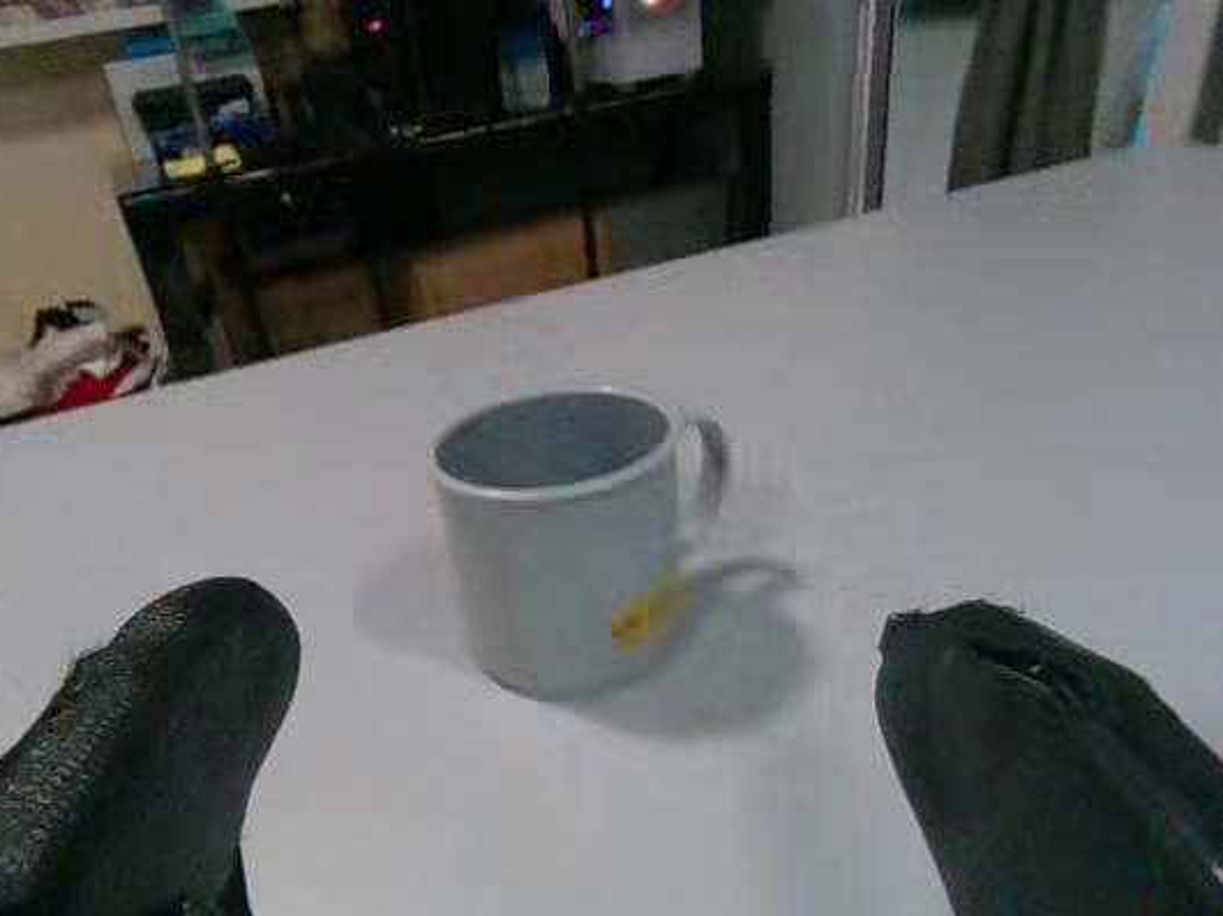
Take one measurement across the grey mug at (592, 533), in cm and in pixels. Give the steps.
Real size ≈ 9.8 cm
Opposite edges: (564, 390), (623, 684)
Apparent size = √((623 − 564)² + (684 − 390)²) = 300 px
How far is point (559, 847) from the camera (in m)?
0.250
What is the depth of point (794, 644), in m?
0.310
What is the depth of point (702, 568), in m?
0.352
